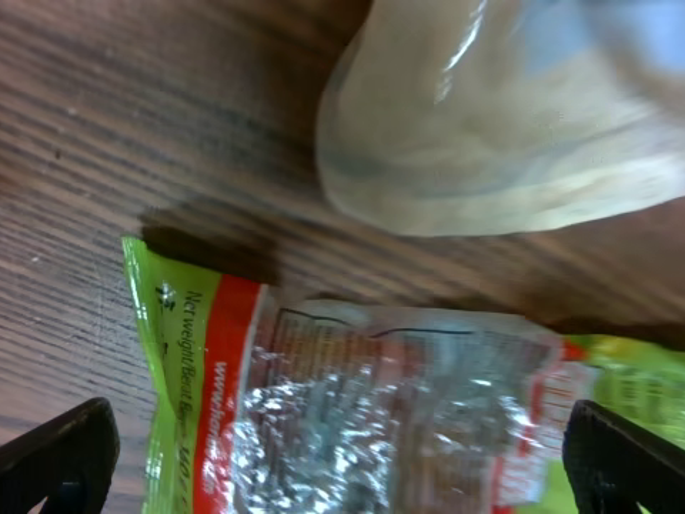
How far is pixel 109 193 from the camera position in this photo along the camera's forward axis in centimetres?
10.4

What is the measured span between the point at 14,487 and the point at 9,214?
0.213 ft

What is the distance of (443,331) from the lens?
0.11 m

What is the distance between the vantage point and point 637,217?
0.11 meters

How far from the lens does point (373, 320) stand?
0.363 feet

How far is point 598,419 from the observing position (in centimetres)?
8.4

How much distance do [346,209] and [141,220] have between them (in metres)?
0.05

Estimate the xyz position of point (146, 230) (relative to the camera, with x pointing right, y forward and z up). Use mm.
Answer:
(-46, 107, 6)

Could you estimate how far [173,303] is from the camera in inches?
3.90

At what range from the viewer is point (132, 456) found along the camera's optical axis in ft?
0.43

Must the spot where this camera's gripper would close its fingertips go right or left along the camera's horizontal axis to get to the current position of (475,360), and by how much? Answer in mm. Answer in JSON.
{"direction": "right", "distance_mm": 33}

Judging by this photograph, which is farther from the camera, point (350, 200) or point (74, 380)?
point (74, 380)

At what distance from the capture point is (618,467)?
0.256ft

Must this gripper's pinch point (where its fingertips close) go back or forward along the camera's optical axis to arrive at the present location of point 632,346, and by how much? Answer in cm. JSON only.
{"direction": "forward", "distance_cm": 2.0}

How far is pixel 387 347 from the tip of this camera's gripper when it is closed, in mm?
22

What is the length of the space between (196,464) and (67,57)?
0.09m

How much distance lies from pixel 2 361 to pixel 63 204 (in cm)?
4.9

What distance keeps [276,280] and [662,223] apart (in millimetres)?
92

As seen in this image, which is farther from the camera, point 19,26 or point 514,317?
point 514,317

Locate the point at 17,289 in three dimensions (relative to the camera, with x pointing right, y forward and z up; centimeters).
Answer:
(-8.0, 11.2, -0.8)

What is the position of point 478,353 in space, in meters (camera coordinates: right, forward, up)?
(0.032, 0.111, -0.023)

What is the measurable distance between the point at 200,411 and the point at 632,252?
0.11m

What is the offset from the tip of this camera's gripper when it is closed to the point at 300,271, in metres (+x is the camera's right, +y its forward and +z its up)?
(-0.009, 0.016, 0.031)

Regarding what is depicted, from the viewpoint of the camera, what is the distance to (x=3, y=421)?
12.7 cm
